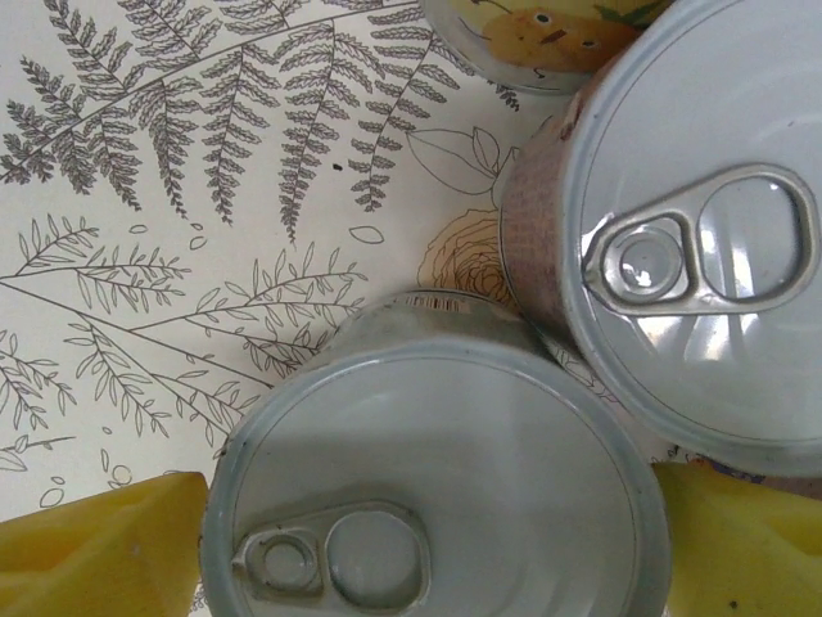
- how far left right up down to get on the can near x=432, y=472
- Right: 0.001 m / up: 0.014 m
- how far left right up down to get on the tin near x=541, y=45
- Right: 0.024 m / up: 0.076 m
